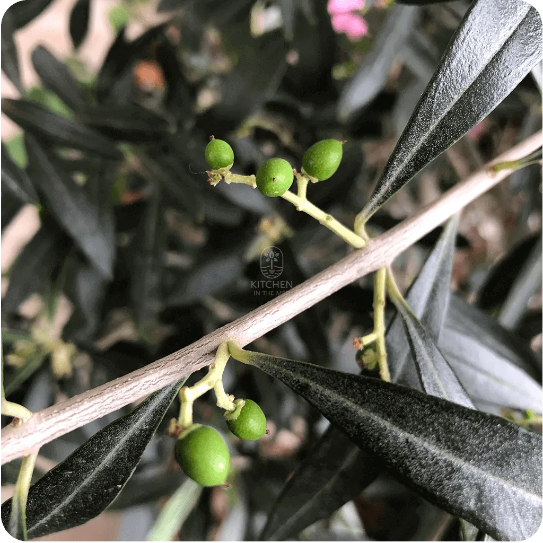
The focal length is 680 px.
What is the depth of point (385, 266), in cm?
11.8
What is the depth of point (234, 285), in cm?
18.2
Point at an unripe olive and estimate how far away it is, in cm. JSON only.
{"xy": [203, 455], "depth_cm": 9.3}
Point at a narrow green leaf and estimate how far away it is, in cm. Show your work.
Pixel: (423, 309)
Edges: (397, 382), (457, 214)
Size in the image = √((457 − 397)² + (382 − 214)²) = 178 px
Physical size ≈ 3.4 cm
Depth = focal length × physical size / size in the image = 680 × 3.4 / 178 = 13.0 cm
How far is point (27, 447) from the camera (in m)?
0.103
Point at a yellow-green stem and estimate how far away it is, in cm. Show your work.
Pixel: (380, 321)
Edges: (379, 269), (383, 379)
Size in the image = √((383 − 379)² + (379 − 269)²) = 110 px
Physical size ≈ 1.9 cm
Depth = focal length × physical size / size in the image = 680 × 1.9 / 110 = 11.7 cm
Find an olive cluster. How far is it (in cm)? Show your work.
Pixel: (280, 167)
Edges: (207, 162), (339, 164)
Size in the image = √((339 − 207)² + (164 − 162)²) = 132 px
Physical size ≈ 2.0 cm
Depth = focal length × physical size / size in the image = 680 × 2.0 / 132 = 10.3 cm
